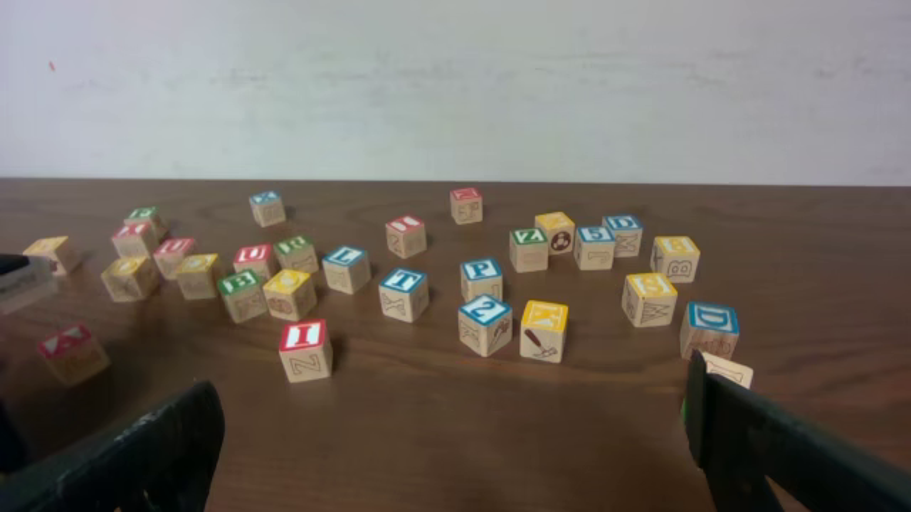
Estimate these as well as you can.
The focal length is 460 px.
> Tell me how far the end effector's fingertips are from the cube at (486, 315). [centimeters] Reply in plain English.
About 24.2cm.
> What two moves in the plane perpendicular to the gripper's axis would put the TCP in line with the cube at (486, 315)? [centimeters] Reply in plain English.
Go 2.4cm right and 10.8cm down.
